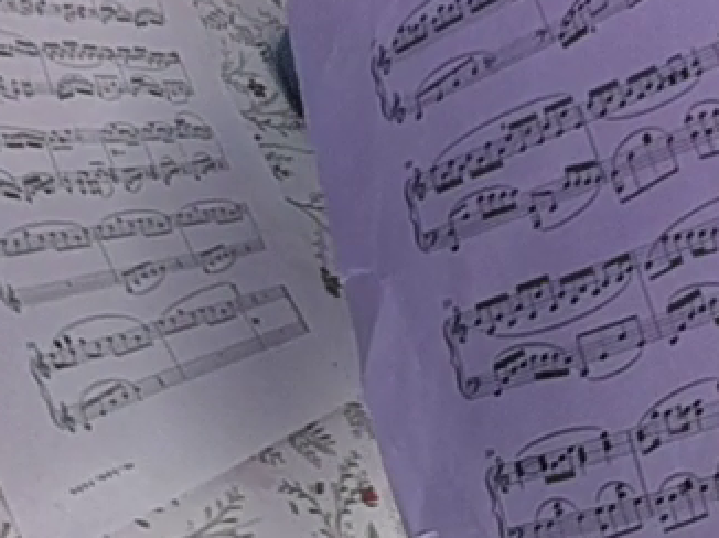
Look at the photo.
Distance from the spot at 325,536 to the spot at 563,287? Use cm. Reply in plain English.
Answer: The straight-line distance between the spot at 563,287 and the spot at 325,536 is 17.6cm.
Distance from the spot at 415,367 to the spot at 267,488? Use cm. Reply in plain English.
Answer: The straight-line distance between the spot at 267,488 and the spot at 415,367 is 11.8cm.
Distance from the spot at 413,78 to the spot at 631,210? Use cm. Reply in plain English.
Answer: The straight-line distance between the spot at 631,210 and the spot at 413,78 is 7.9cm.
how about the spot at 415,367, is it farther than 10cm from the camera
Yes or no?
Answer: Yes
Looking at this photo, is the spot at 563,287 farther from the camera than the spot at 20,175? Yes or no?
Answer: No
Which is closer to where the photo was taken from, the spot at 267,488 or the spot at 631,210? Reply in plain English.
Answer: The nearer to the camera, of the spot at 267,488 and the spot at 631,210, is the spot at 631,210.
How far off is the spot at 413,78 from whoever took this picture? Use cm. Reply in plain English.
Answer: The distance between the lens and the spot at 413,78 is 22.4cm.
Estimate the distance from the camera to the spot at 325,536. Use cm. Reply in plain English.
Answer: The distance from the camera to the spot at 325,536 comes out to 31.2cm.
